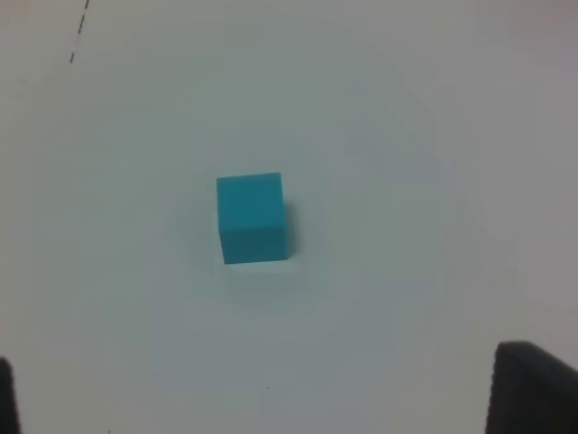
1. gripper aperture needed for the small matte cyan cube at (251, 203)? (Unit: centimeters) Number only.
4.0
